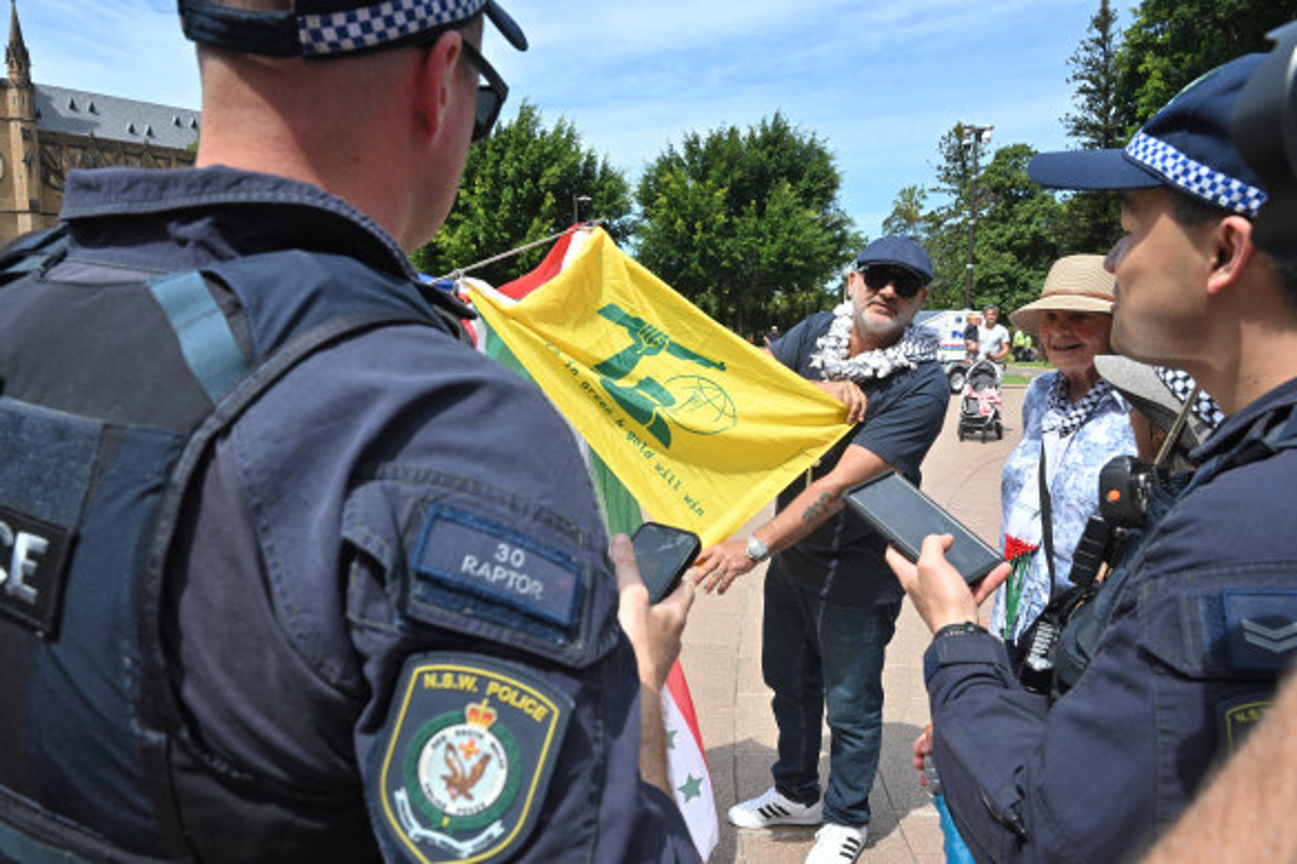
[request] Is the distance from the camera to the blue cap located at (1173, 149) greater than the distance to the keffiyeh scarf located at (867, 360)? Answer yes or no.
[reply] no
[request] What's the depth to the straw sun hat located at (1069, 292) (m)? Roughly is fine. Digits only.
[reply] 2.8
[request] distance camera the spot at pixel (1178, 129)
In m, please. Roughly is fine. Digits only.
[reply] 1.5
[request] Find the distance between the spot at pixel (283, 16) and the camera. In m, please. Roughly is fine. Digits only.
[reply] 1.1
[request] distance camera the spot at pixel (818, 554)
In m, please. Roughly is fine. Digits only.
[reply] 2.8
